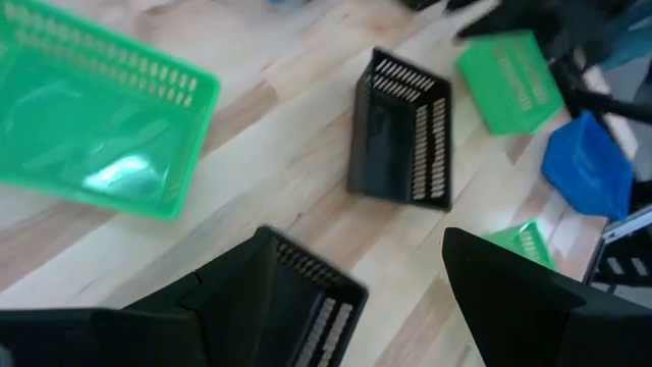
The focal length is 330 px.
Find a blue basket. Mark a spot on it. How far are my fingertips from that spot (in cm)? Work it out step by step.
Where the fingertips would meet: at (359, 244), depth: about 11.0 cm
Blue basket: at (598, 169), depth: about 58.2 cm
Ahead = object depth - fingertip depth = 58.2 - 11.0 = 47.2 cm
Right of the fingertips: about 47.0 cm
Down from the fingertips: about -5.0 cm
Total distance = sqrt(ahead^2 + right^2 + down^2) = sqrt(47.2^2 + 47.0^2 + (-5.0)^2) = 66.8 cm
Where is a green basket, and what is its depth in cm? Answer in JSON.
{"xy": [107, 105], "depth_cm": 26.1}
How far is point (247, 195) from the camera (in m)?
0.303
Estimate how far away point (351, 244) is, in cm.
34.6
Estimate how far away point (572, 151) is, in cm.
49.9
